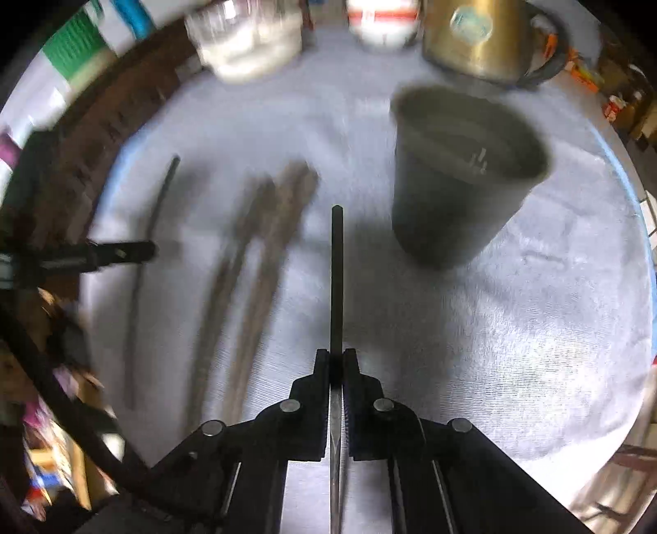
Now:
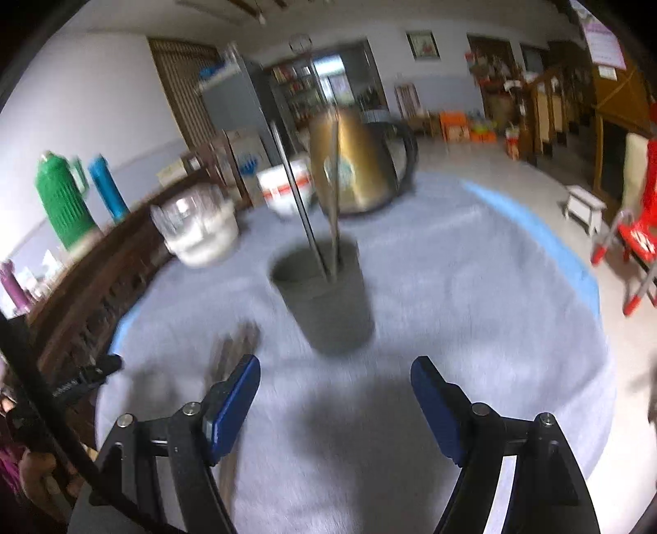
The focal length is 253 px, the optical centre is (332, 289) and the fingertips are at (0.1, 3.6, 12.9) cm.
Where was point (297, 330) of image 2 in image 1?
[377, 197]
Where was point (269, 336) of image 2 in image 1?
[330, 191]
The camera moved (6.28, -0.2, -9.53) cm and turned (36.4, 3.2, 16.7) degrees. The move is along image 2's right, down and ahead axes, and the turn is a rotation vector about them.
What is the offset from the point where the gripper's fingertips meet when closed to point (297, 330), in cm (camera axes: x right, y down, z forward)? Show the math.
In image 1: (377, 197)
Lens distortion: small
Corrected for the turn = (377, 197) rotated by (-36.4, -3.2, -16.7) degrees = (357, 355)
Shift in x = 357 - 297 = 60 px
Pixels from centre = 357 - 332 = 25 px
Depth = (focal length × move right - pixels from centre × move ahead) / shift = (253 × 6.28 - 25 × (-9.53)) / 60 = (1588.84 - (-238.25)) / 60 = 1827.09 / 60 = 30.5 cm
Right of the camera ≈ -4.4 cm
Down from the camera ≈ 5.0 cm
From the fingertips = (right, down, depth) - fingertips = (-4.4, 5.0, 30.5) - (0.1, 3.6, 12.9) = (-4.5, 1.4, 17.6) cm
Between the fingers? no
